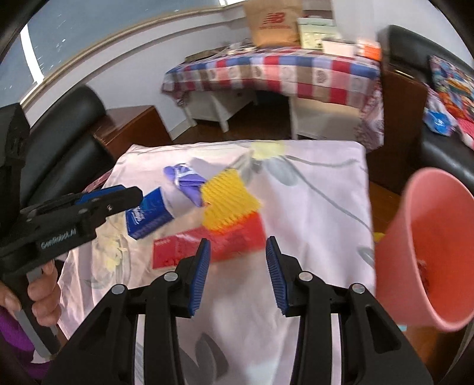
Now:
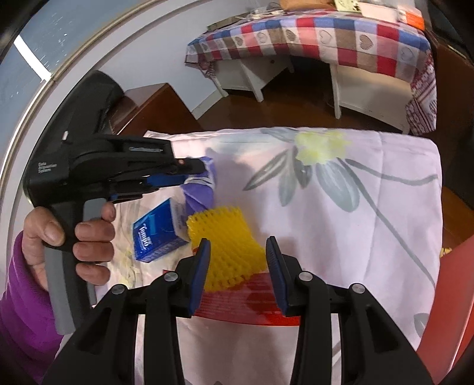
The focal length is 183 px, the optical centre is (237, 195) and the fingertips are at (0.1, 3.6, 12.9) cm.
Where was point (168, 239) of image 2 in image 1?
[159, 214]
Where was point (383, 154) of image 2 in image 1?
[313, 151]
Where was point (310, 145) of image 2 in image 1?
[261, 149]
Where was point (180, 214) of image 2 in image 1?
[167, 199]
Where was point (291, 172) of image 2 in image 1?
[249, 165]
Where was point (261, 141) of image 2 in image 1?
[228, 148]
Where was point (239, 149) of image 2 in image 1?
[212, 154]
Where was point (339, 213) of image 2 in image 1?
[282, 187]
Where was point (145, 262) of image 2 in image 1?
[134, 239]
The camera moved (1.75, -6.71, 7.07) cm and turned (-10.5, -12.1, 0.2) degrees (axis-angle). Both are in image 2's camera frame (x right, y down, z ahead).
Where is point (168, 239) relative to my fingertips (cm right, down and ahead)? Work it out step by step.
In image 1: (159, 214)
Lens distortion: small
With the camera's turn undone = (159, 214) rotated by (10.5, 12.1, -0.2) degrees = (202, 180)
Disparity in y = 180 - 239 = -59 px
Pixels from centre = 180 - 195 = -15 px
Depth = (focal length * move down - pixels from centre * move ahead) / disparity = (183 * (-6.71) - (-15) * 7.07) / (-59) = (-1227.93 - (-106.05)) / (-59) = -1121.88 / (-59) = 19.0 cm
Right of the camera ≈ -7.7 cm
Down from the camera ≈ 4.9 cm
Offset = (right, down, depth) - fingertips = (-7.7, 4.9, 19.0) - (0.1, 3.6, 12.9) = (-7.8, 1.3, 6.1) cm
Would the fingertips close on that exact spot? no
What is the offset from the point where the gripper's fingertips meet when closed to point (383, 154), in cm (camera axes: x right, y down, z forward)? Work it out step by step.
In image 1: (313, 151)
Lens distortion: too large to triangulate
Estimated depth ≈ 13.1 cm
Right of the camera ≈ 14.0 cm
Down from the camera ≈ -3.9 cm
Offset = (right, down, depth) - fingertips = (14.0, -3.9, 13.1) - (0.1, 3.6, 12.9) = (13.9, -7.5, 0.2) cm
Would the fingertips close on that exact spot? no
